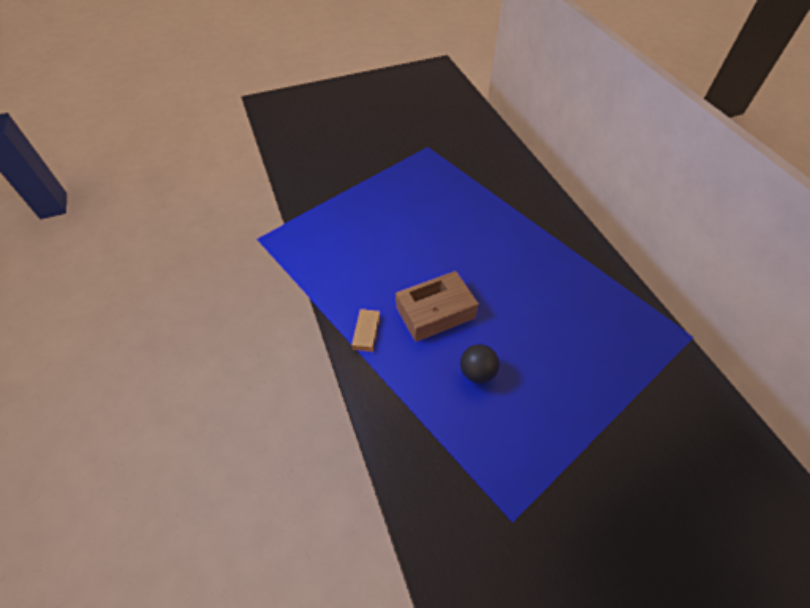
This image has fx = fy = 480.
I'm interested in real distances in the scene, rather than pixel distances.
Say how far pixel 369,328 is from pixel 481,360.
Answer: about 18.4 centimetres
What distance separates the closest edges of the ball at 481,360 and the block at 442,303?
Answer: about 5.9 centimetres
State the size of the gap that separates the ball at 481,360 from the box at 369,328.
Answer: about 13.4 centimetres
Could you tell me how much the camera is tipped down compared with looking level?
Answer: about 54 deg
